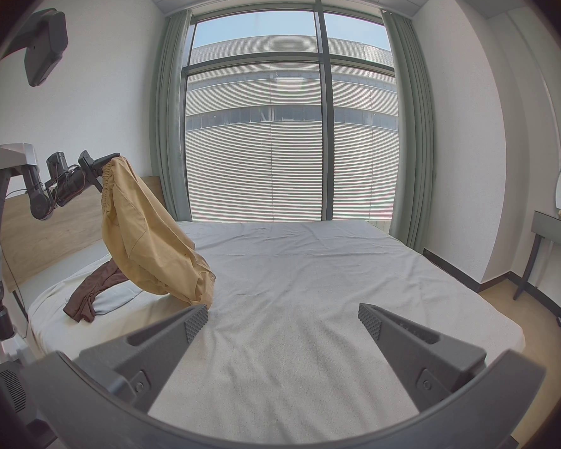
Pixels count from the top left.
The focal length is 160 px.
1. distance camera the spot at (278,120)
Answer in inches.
54.5 in
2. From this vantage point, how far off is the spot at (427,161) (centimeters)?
116.7 cm
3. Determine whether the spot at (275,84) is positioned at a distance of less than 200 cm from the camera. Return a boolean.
True
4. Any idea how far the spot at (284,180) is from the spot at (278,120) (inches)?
22.9 in
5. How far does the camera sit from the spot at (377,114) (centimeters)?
124.6 cm
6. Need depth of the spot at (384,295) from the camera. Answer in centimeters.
47.1 cm
